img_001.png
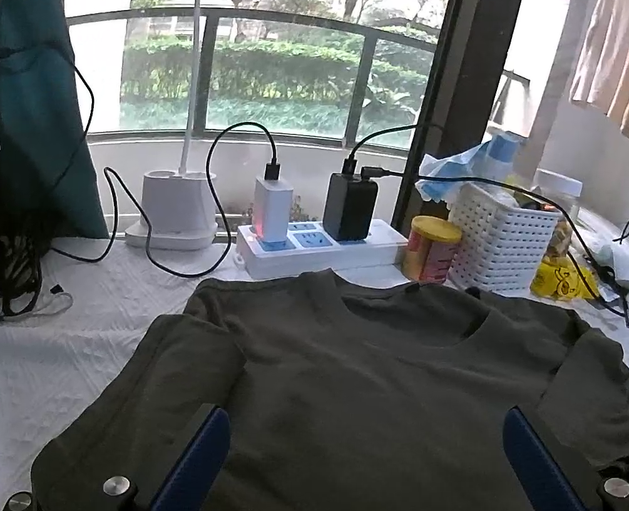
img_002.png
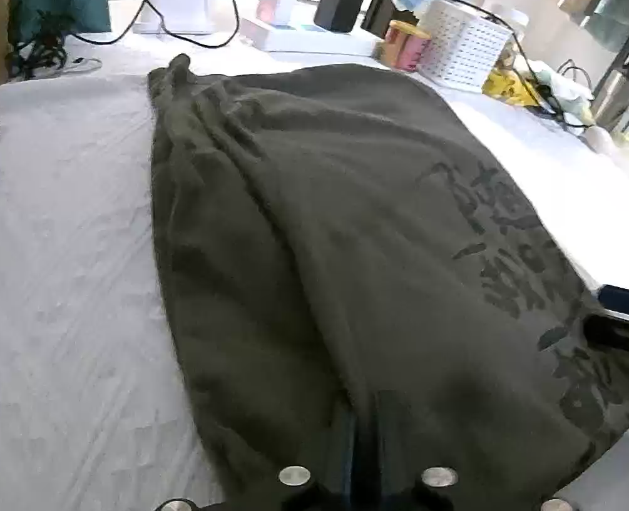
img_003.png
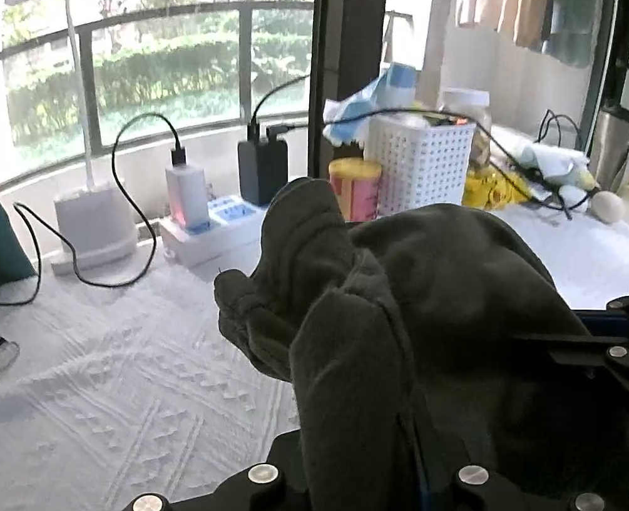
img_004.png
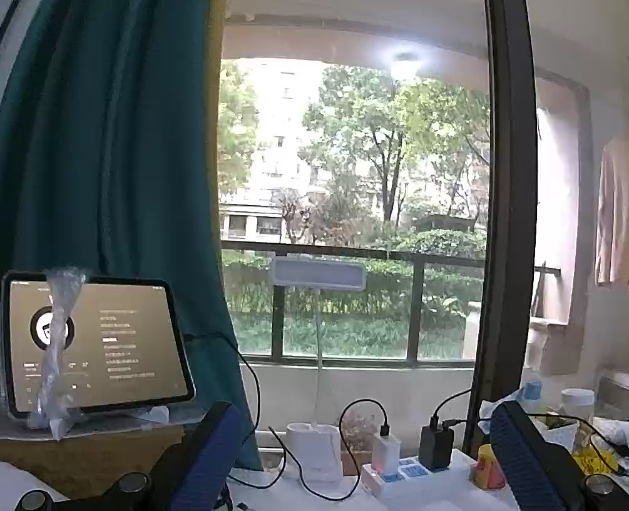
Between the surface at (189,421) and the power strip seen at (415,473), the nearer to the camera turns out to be the surface at (189,421).
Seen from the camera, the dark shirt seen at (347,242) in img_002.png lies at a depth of 17.2 centimetres.
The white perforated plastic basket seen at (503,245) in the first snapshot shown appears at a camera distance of 35.8 centimetres.
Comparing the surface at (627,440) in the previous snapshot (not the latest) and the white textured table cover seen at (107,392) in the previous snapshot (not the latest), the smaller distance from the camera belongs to the surface at (627,440) in the previous snapshot (not the latest).
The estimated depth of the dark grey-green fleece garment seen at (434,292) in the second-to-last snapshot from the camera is 15.0 centimetres.
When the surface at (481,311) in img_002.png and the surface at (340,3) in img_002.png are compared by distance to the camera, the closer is the surface at (481,311) in img_002.png.
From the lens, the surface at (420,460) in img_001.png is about 20.9 centimetres away.
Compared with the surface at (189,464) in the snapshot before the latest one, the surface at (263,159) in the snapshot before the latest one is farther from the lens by 19.3 centimetres.
